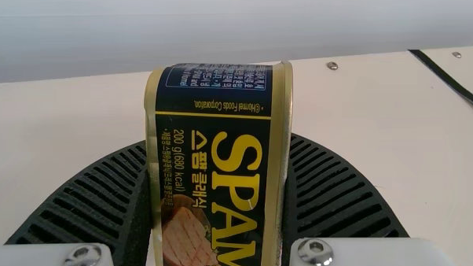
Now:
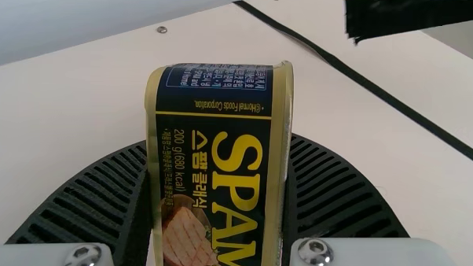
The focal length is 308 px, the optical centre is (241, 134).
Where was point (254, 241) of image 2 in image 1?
moved
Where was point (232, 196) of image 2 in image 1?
moved
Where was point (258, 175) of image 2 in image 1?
moved
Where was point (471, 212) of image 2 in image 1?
out of view
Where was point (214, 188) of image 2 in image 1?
moved
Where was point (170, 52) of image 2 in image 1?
[338, 93]
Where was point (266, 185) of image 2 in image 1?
moved
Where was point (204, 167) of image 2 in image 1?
moved
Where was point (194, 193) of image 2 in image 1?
moved
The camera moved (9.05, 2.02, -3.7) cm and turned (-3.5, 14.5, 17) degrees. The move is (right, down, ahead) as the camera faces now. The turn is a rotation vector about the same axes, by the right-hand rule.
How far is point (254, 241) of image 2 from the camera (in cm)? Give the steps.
Same point in image 1: it moved, so can't triangulate
Depth by eye ~ 10.7 cm
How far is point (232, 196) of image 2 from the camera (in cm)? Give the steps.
Same point in image 1: it moved, so can't triangulate
Depth by eye ~ 10.3 cm
